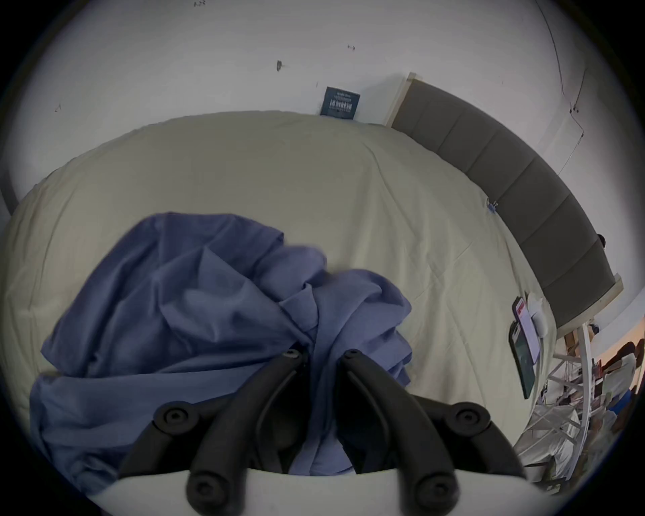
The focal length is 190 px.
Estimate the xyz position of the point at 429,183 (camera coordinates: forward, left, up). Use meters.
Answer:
(0.410, -0.269, 0.190)

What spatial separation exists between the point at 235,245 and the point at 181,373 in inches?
5.05

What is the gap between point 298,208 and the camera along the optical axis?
9.46 inches

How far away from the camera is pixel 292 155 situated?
0.327m

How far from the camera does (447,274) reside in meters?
0.247

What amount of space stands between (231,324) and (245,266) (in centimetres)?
5.7

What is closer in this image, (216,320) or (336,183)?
(216,320)

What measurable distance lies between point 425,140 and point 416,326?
787mm

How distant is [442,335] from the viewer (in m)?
0.188

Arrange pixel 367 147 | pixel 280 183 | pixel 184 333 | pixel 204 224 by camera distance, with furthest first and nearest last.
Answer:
pixel 367 147, pixel 280 183, pixel 204 224, pixel 184 333

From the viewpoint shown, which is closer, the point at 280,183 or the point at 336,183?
the point at 280,183

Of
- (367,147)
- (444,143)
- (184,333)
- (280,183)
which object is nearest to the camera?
(184,333)

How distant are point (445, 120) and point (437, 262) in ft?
2.232

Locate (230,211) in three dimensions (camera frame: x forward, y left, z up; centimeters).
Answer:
(21.0, 11.1, 5.8)

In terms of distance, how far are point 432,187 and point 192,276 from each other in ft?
1.649

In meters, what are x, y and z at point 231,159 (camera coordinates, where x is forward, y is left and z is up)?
(0.279, 0.159, 0.174)

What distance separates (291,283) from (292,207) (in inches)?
4.83

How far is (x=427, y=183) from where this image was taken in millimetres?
404

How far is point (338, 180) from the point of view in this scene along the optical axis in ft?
1.004

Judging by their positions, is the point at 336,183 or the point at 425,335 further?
the point at 336,183

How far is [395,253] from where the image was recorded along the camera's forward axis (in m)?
0.239

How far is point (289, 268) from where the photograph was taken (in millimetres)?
161

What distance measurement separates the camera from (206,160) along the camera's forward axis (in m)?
0.264
